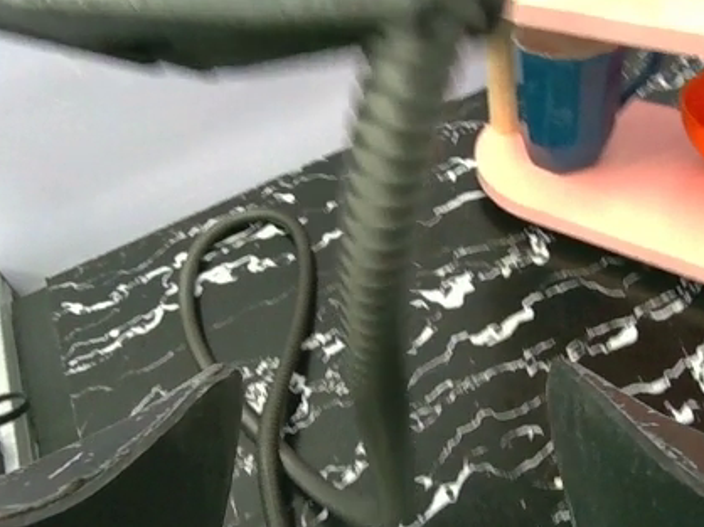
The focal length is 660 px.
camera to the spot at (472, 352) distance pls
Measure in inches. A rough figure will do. Close to 18 in.
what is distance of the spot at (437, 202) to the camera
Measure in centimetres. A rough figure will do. Approximately 59 cm.
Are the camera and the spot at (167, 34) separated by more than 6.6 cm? Yes
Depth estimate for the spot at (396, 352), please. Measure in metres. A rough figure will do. It's roughly 0.11 m from the lens.
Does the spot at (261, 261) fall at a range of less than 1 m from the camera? Yes
